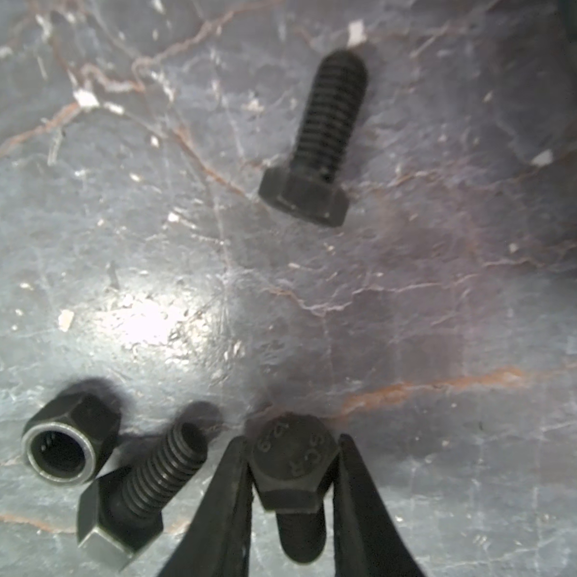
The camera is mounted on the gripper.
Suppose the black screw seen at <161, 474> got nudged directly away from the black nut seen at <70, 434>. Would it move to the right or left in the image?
Right.
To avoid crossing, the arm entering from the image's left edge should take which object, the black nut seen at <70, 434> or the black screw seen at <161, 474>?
The black nut.
